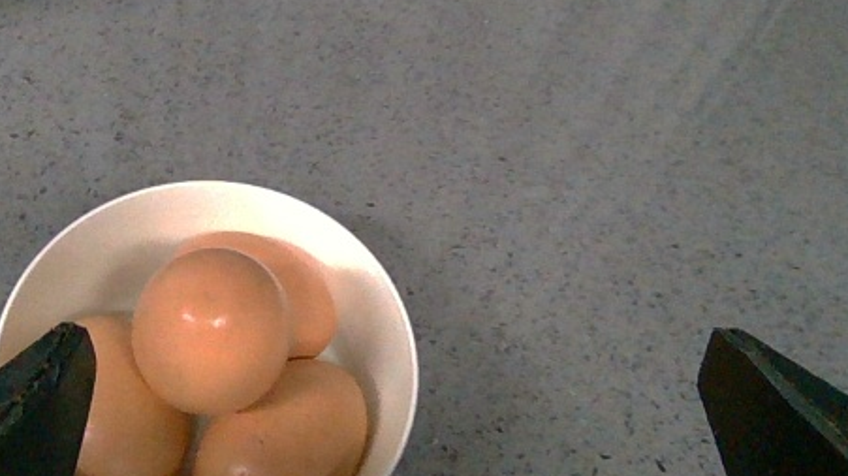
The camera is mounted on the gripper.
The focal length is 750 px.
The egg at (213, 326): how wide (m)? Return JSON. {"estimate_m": 0.039}
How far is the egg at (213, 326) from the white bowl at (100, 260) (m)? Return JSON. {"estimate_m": 0.069}
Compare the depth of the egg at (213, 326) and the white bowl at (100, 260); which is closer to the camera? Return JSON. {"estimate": "egg"}
